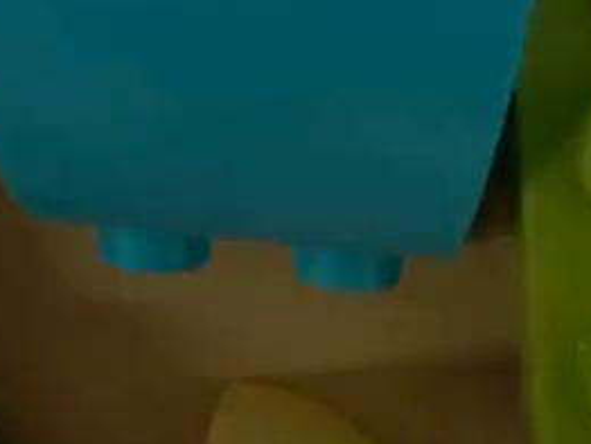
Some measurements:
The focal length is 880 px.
point (48, 327) depth (from camera):
0.087 m
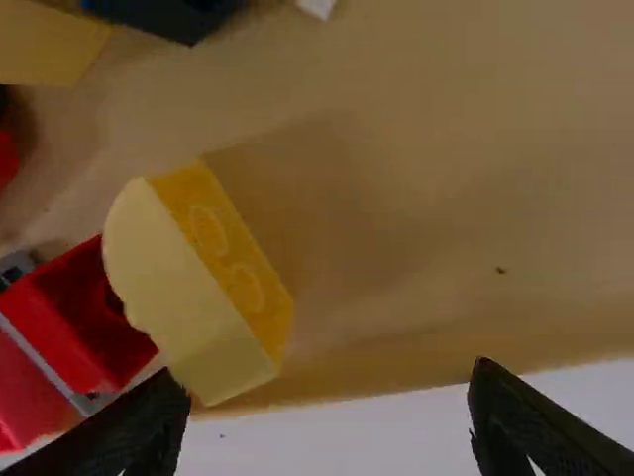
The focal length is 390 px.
point (281, 50) depth (from camera):
0.089 m
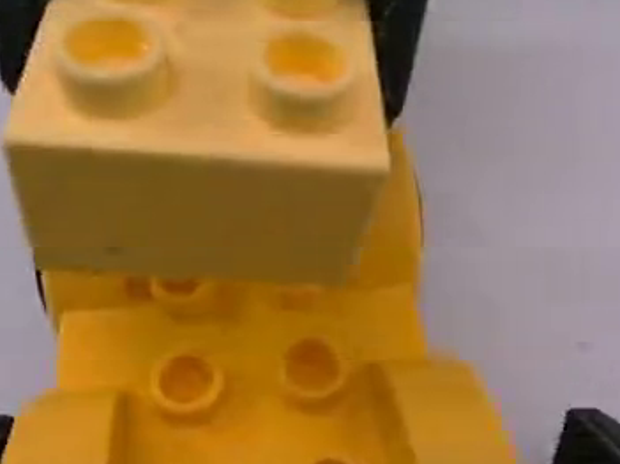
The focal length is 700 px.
the block at (193, 205) depth (from camera):
0.062 m
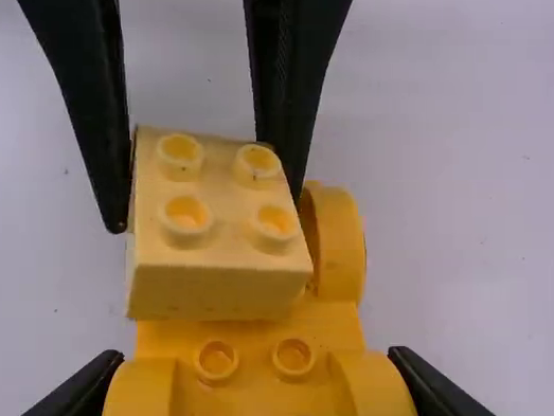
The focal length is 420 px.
the pale block at (218, 227) depth (from camera):
0.077 m
